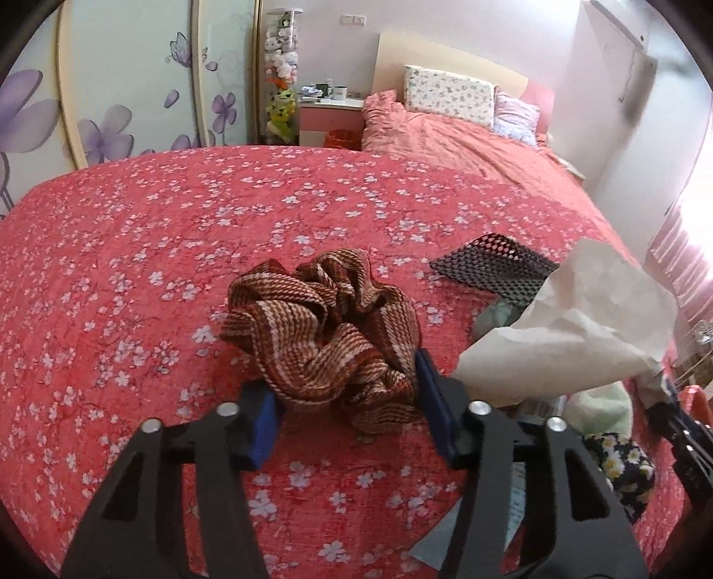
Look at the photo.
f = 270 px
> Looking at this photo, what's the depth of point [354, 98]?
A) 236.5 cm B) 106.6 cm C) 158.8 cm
C
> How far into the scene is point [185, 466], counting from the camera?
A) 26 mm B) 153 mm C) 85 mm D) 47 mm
C
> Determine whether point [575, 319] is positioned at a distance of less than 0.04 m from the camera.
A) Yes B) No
B
